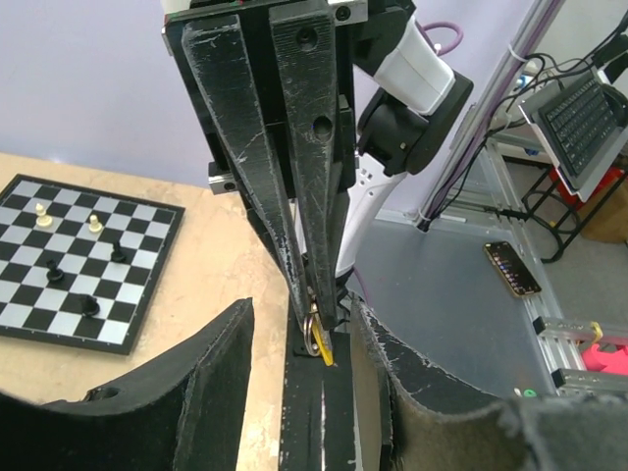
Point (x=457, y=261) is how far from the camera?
933 mm.
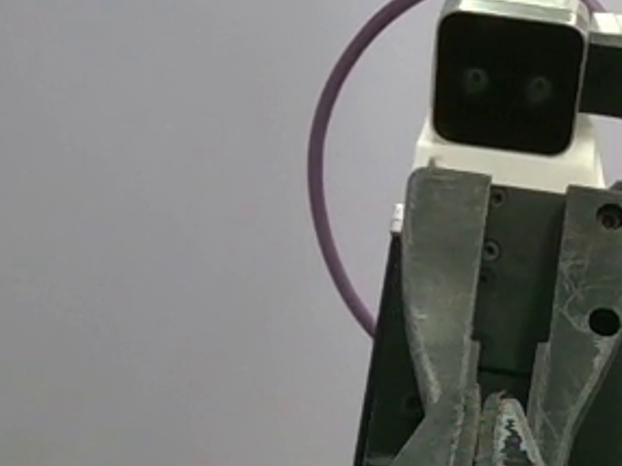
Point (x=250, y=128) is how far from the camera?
861 mm.
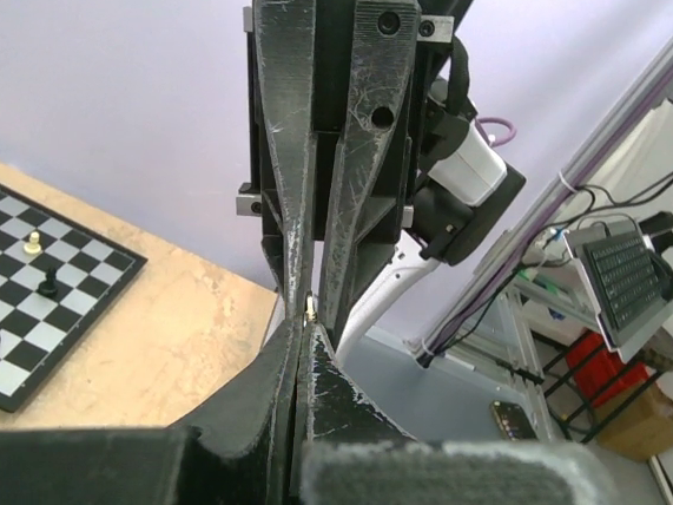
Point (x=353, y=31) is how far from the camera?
180 mm.
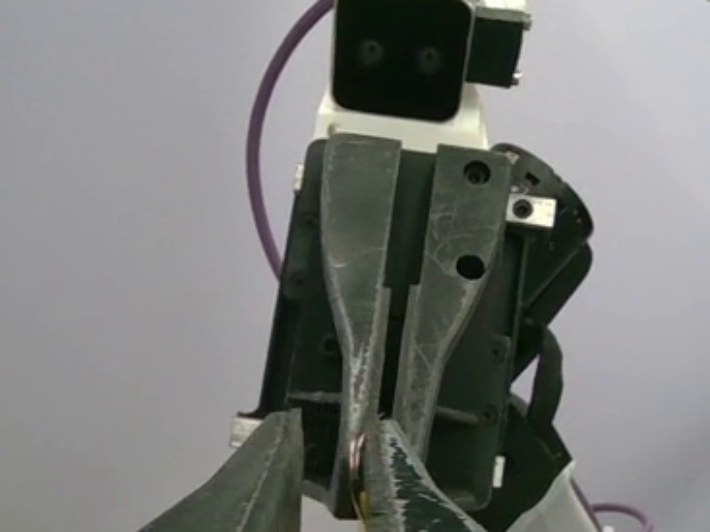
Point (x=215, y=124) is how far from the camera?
835 mm.
